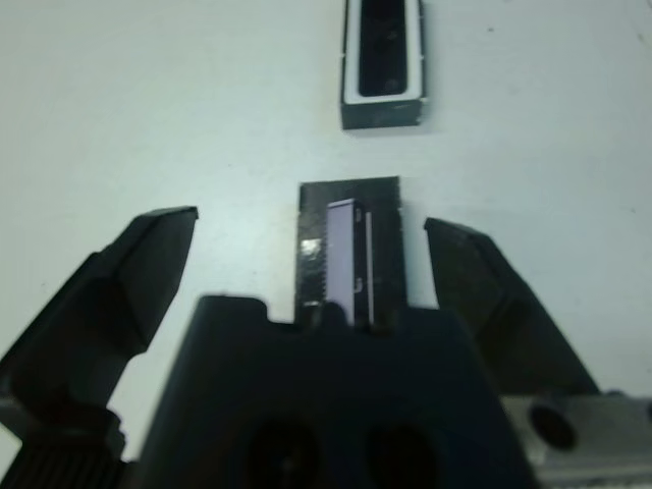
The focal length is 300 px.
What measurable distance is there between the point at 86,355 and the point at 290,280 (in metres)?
0.121

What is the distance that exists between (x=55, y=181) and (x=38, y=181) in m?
0.020

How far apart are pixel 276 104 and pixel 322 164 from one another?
0.062 metres

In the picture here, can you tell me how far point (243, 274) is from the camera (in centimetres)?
18.9

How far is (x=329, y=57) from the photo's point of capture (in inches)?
8.62

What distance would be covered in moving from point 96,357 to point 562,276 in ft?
0.651

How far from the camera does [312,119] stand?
8.19 inches

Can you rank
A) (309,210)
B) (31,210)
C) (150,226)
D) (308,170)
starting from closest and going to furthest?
(150,226) < (309,210) < (308,170) < (31,210)

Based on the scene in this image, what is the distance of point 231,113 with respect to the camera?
0.224 metres

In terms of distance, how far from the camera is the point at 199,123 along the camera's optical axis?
22.8 cm

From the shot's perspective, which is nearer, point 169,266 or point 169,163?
point 169,266

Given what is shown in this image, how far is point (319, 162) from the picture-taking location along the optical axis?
0.199 metres

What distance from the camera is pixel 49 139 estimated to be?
25.7cm

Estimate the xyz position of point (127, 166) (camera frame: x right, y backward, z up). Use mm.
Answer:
(-140, -230, 61)

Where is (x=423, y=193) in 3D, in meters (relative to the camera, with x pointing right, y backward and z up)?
(0.067, -0.179, 0.032)

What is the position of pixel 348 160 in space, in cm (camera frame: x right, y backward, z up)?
(2.5, -19.4, 5.6)

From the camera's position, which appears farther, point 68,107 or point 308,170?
point 68,107

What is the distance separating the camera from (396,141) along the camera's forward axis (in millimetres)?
191

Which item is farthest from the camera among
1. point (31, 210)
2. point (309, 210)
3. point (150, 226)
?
point (31, 210)

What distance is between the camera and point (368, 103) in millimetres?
177

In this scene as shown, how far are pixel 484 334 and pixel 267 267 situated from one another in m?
0.132

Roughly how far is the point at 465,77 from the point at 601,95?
0.256 ft

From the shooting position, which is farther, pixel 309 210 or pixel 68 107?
pixel 68 107
